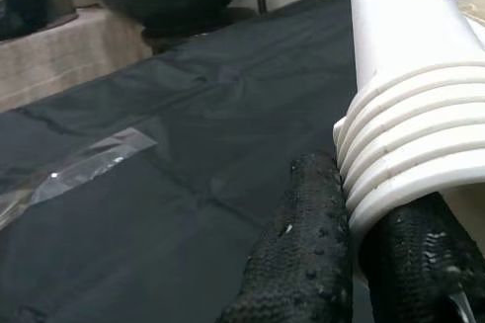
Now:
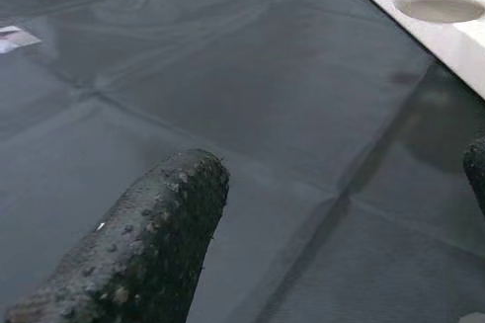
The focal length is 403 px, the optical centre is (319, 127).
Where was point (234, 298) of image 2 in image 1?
out of view
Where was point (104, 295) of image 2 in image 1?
on the gripper
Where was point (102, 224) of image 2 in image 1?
on the gripper
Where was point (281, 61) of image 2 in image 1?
hidden
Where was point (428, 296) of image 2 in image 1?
out of view
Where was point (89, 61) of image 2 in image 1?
[202, 163]
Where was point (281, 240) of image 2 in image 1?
out of view
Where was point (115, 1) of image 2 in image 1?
[214, 93]
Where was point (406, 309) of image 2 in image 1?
out of view
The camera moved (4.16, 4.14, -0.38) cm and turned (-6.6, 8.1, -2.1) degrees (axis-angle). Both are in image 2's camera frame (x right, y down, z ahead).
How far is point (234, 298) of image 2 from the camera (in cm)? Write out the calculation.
Match in image 1: out of view, so can't triangulate
Estimated depth ≈ 16.7 cm
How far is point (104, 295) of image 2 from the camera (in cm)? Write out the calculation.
Match in image 1: it moves with the camera, so can't triangulate
Estimated depth ≈ 5.5 cm
